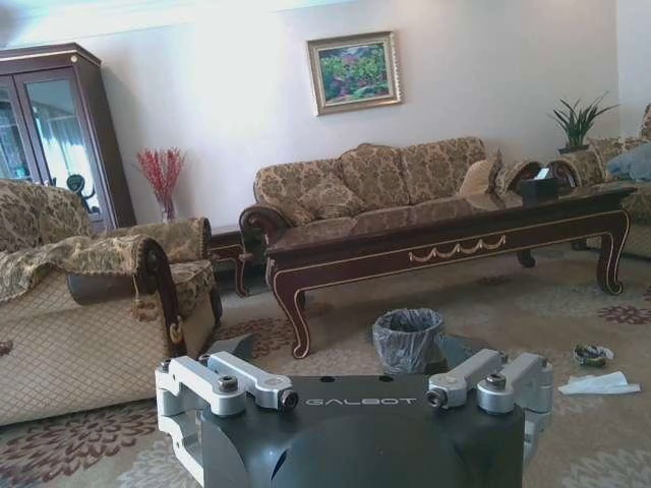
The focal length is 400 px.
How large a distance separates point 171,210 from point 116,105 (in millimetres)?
1041

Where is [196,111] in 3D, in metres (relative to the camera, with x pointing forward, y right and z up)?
(3.550, -1.160, 1.232)

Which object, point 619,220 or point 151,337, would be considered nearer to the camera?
point 151,337

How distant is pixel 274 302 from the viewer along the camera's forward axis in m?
2.68

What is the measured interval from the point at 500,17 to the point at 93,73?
3.63 m

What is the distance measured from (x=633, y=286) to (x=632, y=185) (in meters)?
0.62

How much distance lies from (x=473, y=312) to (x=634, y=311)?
65.4cm

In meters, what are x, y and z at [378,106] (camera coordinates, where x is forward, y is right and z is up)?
(3.695, 0.475, 1.326)

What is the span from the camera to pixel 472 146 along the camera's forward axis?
11.549 feet

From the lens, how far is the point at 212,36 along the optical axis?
3470 millimetres

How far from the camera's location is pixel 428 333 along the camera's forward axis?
3.990ft

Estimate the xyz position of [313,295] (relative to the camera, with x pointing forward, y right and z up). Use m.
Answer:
(2.653, -0.089, -0.300)

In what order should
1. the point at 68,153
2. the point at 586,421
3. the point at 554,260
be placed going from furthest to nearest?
1. the point at 68,153
2. the point at 554,260
3. the point at 586,421

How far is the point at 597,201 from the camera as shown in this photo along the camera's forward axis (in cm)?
181.5

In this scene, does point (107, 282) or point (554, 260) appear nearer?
point (107, 282)

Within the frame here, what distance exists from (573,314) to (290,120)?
2774 mm

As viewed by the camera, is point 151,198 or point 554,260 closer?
point 554,260

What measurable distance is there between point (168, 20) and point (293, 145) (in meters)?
1.49

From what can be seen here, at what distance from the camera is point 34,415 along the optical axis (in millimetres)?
1491

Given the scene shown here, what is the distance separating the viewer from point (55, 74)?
9.874 feet

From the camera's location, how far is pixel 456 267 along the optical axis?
276.6cm

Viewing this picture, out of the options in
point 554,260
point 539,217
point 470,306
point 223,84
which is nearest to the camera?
point 539,217

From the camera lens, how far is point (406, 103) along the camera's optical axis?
12.215ft
